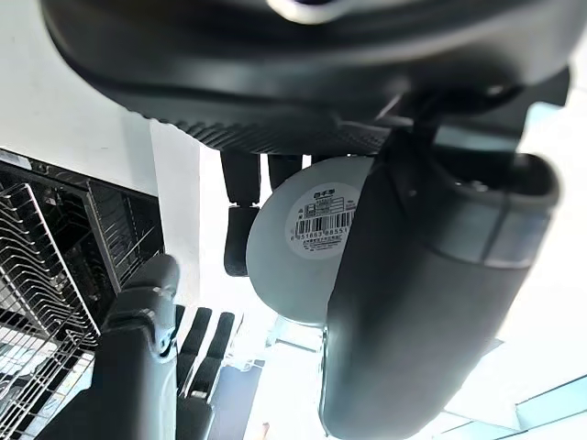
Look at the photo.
> Distance of the spot at pixel [484, 81] from the lens (cm)? Just the number.
4.1
> Estimate the camera's range to the spot at pixel [204, 134]. (in cm) Just the number.
8.2
> is the spot at pixel [171, 281] behind the spot at pixel [207, 105] depth-wise
Yep
> Measure how much further back the spot at pixel [100, 172] is relative to the spot at pixel [294, 190]. (in cm) Just the number.
18.0
> Depth of the spot at pixel [137, 336] from the viewer (cm)? Just the number.
12.2
> What's the spatial distance between the spot at pixel [100, 172] and the spot at pixel [207, 105] (cm)? Just the number.
31.1
